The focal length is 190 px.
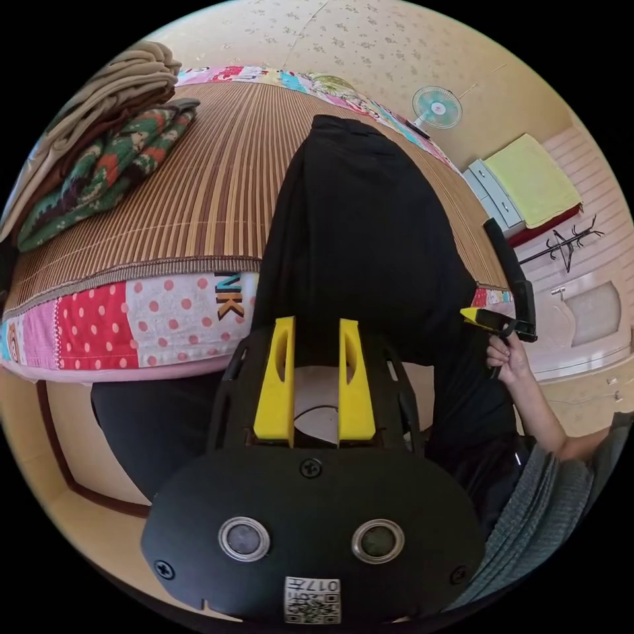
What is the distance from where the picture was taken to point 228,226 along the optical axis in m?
0.146

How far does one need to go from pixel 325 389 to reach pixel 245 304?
2.414 feet

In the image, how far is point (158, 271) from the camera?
0.374 ft

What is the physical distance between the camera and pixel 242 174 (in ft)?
0.544

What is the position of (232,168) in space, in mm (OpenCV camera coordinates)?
(-106, -190, 163)

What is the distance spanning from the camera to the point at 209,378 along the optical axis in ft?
0.534

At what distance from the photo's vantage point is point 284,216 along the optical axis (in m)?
0.166

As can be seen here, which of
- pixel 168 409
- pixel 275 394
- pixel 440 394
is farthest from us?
pixel 440 394

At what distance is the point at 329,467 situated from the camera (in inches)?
1.78

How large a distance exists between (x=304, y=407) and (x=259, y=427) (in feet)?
2.544

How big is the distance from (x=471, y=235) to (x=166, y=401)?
802 millimetres

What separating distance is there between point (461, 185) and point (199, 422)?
137.4 cm

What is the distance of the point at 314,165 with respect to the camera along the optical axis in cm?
19.7

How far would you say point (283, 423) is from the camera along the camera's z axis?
0.207 feet

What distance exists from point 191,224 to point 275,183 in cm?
11.3

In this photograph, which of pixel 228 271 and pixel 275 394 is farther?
pixel 228 271

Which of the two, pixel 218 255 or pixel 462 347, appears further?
pixel 462 347

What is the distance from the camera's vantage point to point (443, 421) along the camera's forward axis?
1.162 ft

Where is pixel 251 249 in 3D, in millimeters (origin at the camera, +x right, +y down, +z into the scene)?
(-60, -66, 150)

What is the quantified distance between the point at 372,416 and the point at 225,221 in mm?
190

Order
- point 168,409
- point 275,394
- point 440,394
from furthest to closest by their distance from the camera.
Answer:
1. point 440,394
2. point 168,409
3. point 275,394

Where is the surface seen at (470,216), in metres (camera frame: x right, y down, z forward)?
(0.620, -0.445, 0.532)

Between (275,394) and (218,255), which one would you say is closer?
(275,394)
